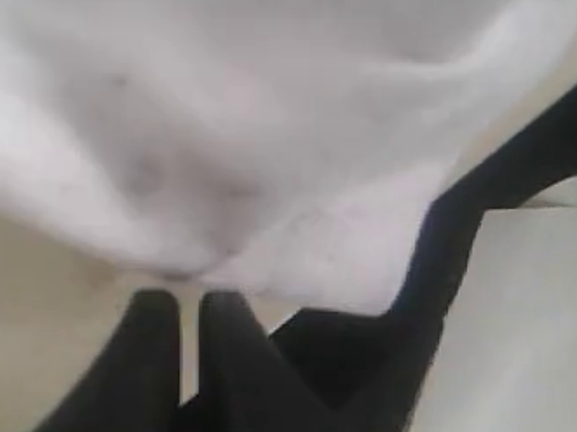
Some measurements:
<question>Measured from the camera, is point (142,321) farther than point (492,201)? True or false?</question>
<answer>false</answer>
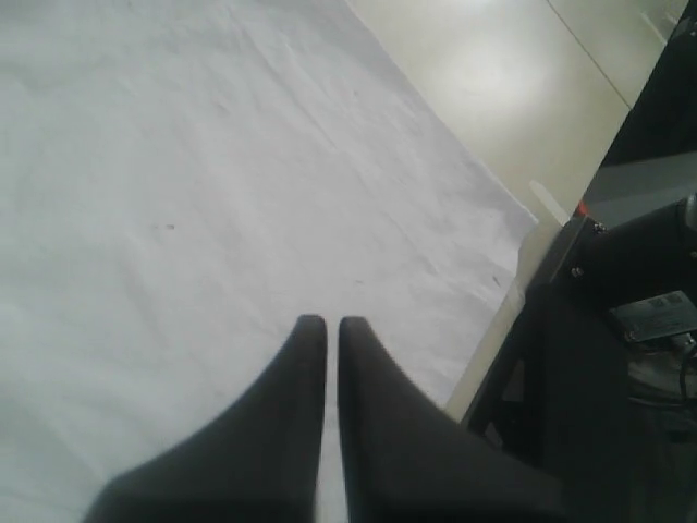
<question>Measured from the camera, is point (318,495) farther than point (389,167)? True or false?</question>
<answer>false</answer>
